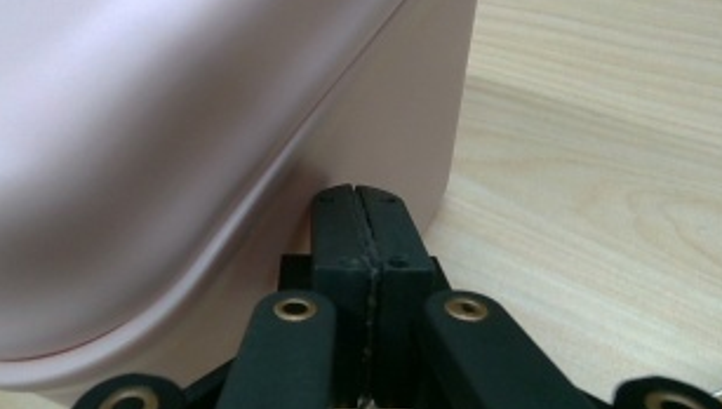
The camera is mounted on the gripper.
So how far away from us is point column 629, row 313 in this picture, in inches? ~7.7 in.
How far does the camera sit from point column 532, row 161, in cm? ~23.7 cm.
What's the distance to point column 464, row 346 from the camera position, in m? ~0.065 m.
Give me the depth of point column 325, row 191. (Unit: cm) ~10.6 cm.
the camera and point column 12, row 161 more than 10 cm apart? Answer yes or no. No.
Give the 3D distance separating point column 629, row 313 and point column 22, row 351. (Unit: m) ~0.192 m.
